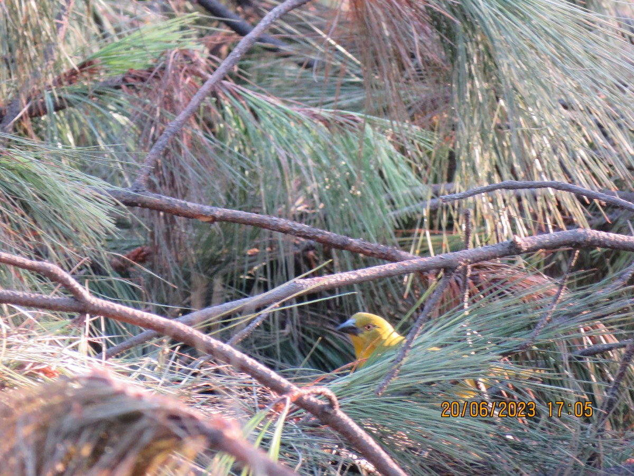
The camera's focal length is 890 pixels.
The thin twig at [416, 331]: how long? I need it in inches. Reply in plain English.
Looks like 3.3 inches.

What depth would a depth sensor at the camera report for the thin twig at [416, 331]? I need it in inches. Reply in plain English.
Somewhere near 20.8 inches.

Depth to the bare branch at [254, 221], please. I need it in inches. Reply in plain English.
Around 25.8 inches.

